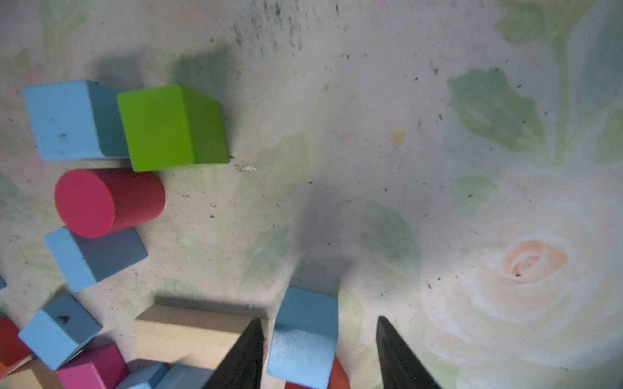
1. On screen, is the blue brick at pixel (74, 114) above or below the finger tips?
above
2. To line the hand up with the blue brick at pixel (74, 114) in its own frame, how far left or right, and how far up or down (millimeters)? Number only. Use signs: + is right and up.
-103, 77
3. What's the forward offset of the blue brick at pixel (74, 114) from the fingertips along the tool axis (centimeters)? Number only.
3.5
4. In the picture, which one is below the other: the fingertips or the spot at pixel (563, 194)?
the fingertips
